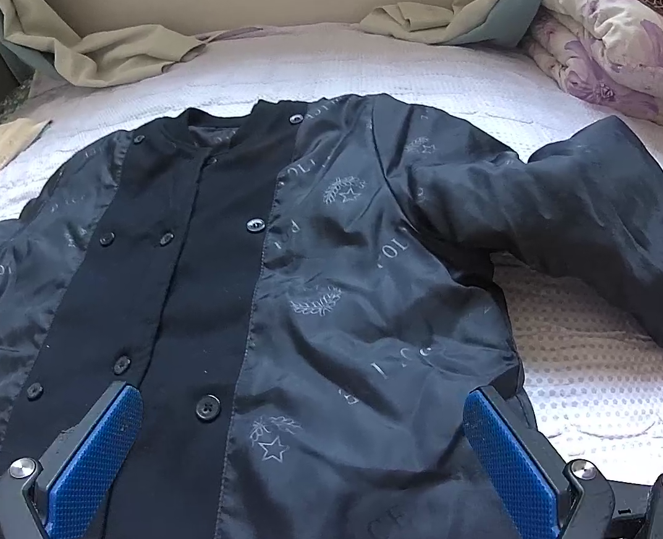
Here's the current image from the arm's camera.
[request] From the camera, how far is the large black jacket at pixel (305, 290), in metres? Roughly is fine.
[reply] 0.25 metres
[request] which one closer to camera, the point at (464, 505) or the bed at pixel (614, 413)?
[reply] the point at (464, 505)
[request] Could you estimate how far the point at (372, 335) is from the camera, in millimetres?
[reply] 213 millimetres
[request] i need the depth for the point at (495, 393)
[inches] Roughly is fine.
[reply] 4 inches
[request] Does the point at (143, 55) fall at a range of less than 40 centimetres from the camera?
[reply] no
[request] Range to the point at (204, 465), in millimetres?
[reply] 173 millimetres
